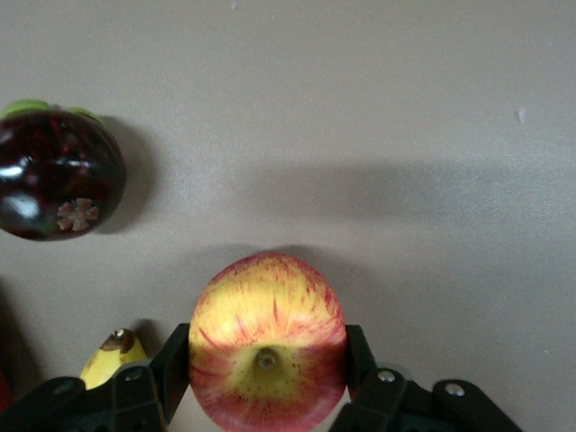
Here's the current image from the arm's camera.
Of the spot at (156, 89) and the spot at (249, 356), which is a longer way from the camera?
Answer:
The spot at (156, 89).
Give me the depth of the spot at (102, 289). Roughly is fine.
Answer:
20 centimeters.
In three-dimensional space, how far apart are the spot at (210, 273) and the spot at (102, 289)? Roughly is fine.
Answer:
6 centimeters.
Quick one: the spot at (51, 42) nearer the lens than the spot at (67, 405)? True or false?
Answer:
False.
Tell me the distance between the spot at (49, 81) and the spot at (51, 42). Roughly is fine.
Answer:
2 centimeters.
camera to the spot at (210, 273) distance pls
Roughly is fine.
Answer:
19 centimeters.
